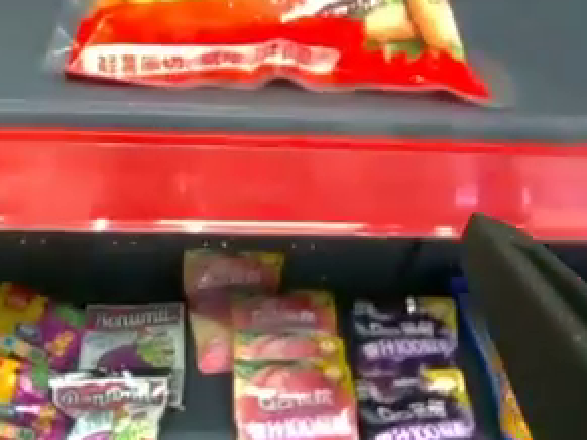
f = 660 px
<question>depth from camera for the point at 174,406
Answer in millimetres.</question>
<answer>616</answer>
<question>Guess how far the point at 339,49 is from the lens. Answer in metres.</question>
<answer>0.289</answer>
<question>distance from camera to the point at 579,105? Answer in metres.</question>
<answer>0.321</answer>
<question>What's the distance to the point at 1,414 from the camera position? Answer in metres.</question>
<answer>0.568</answer>
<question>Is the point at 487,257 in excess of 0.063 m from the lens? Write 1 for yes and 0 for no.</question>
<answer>1</answer>
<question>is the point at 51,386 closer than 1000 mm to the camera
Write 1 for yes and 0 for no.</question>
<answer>1</answer>
